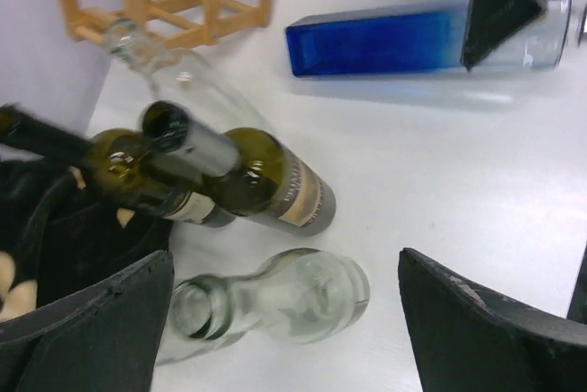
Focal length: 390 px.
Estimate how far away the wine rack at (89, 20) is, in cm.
48.4
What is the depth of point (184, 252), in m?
0.533
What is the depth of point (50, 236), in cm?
38.5
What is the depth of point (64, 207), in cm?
42.1
